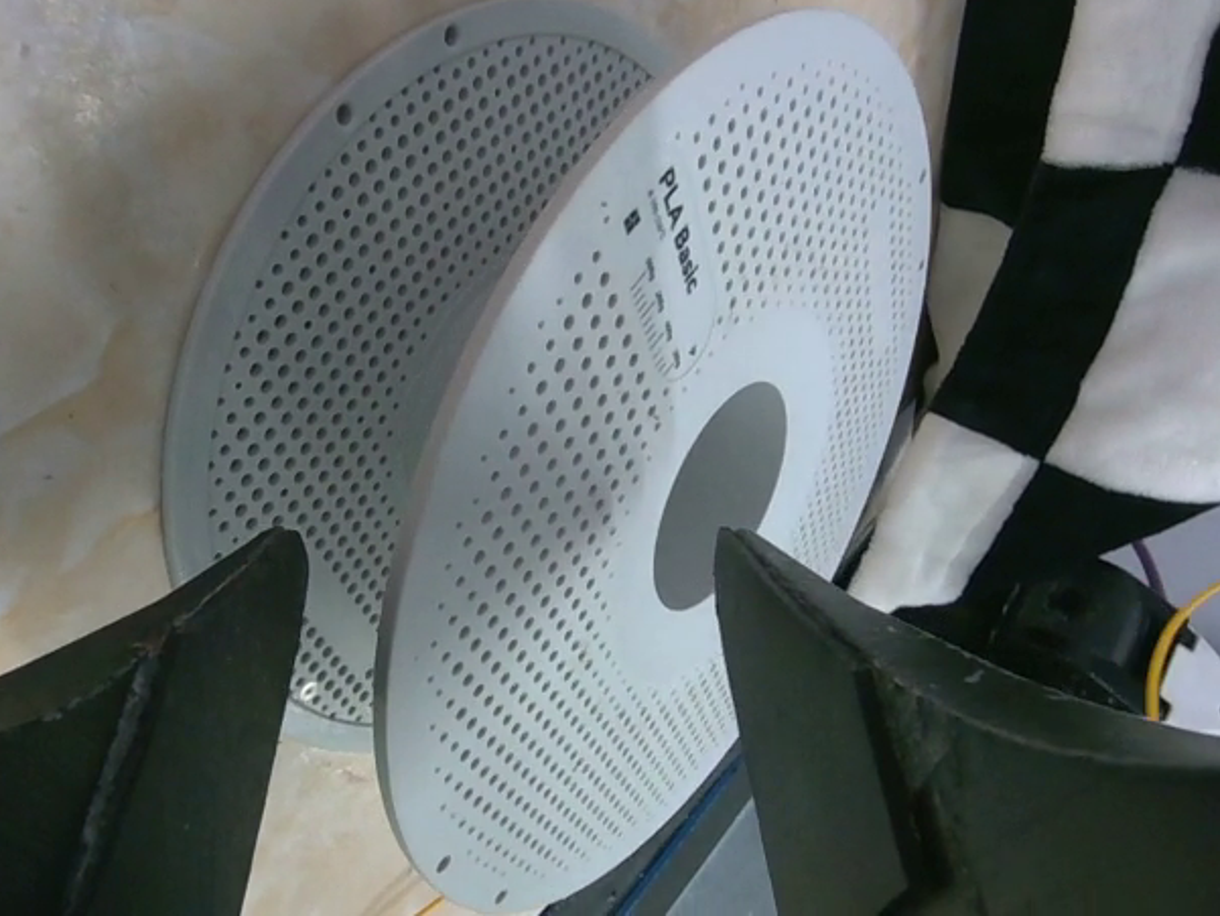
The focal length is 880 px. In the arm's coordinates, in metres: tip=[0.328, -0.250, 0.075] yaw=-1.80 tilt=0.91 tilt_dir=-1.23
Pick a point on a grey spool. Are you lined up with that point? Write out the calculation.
Grey spool: at (394, 204)
Going straight down, the gripper lands at: (507, 542)
Gap right in the image ≈ 0.026 m, ignoring height (the point only appears left of the landing spot because of the viewpoint)
Gap up in the image ≈ 0.046 m
Image right, in the arm's axes = (cos(yaw), sin(yaw)) = (cos(-1.80), sin(-1.80)) = (-0.227, -0.974)
Image up, in the arm's axes = (-sin(yaw), cos(yaw)) = (0.974, -0.227)
Move = gap right × image right + gap up × image up = 0.026 × (-0.227, -0.974) + 0.046 × (0.974, -0.227) = (0.039, -0.036) m
Target = tip + move = (0.328, -0.250) + (0.039, -0.036) = (0.367, -0.286) m
Distance to move = √(0.039² + (-0.036)²) = 0.053 m
Lined up (within 0.02 m)? 0.053 ≥ 0.02, so no
